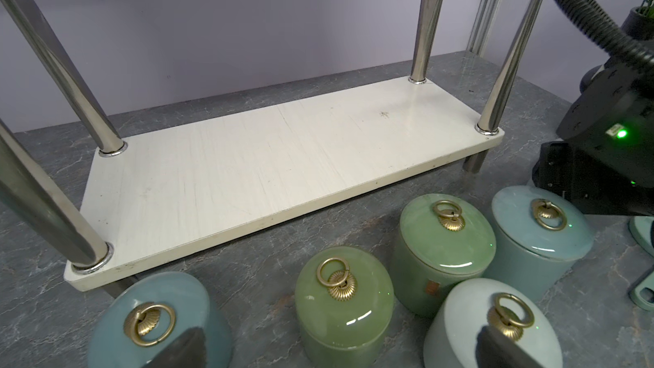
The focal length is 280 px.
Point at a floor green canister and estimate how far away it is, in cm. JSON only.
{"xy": [343, 286], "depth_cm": 19.8}
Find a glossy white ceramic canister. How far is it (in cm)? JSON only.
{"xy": [469, 310], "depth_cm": 19.6}
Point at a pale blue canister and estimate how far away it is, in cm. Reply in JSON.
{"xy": [543, 229], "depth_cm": 24.4}
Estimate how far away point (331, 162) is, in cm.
32.8
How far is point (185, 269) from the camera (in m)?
0.30
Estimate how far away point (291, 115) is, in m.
0.40
